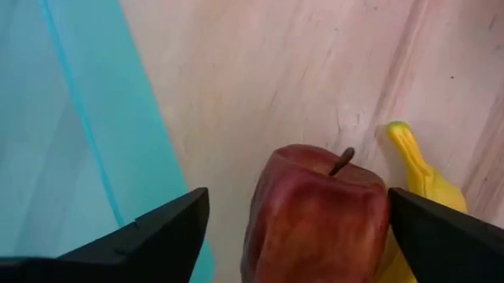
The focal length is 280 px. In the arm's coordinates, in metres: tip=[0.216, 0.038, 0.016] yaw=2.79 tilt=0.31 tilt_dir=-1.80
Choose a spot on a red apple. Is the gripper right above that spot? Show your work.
Red apple: pixel (316, 233)
Going straight down, the gripper lands at: (299, 197)
Offset right in the image ≈ 0.004 m
Offset up in the image ≈ -0.007 m
Image right, in the arm's axes = (cos(yaw), sin(yaw)) = (cos(2.79), sin(2.79)) = (-0.939, 0.344)
Image up, in the arm's axes = (-sin(yaw), cos(yaw)) = (-0.344, -0.939)
Move = offset right × image right + offset up × image up = 0.004 × (-0.939, 0.344) + (-0.007) × (-0.344, -0.939) = (-0.001, 0.008) m
Goal = tip + move = (0.216, 0.038) + (-0.001, 0.008) = (0.215, 0.046) m
Distance to move = √((-0.001)² + 0.008²) = 0.008 m
Lined up (within 0.02 m)? 0.008 < 0.02, so yes
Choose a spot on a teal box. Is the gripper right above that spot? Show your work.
Teal box: pixel (91, 171)
Going straight down, the gripper lands at: (299, 197)
Offset right in the image ≈ -0.108 m
Offset up in the image ≈ 0.007 m
Image right, in the arm's axes = (cos(yaw), sin(yaw)) = (cos(2.79), sin(2.79)) = (-0.939, 0.344)
Image up, in the arm's axes = (-sin(yaw), cos(yaw)) = (-0.344, -0.939)
Move = offset right × image right + offset up × image up = -0.108 × (-0.939, 0.344) + 0.007 × (-0.344, -0.939) = (0.099, -0.044) m
Goal = tip + move = (0.216, 0.038) + (0.099, -0.044) = (0.315, -0.006) m
Distance to move = √(0.099² + (-0.044)²) = 0.108 m
Lined up (within 0.02 m)? 0.108 ≥ 0.02, so no
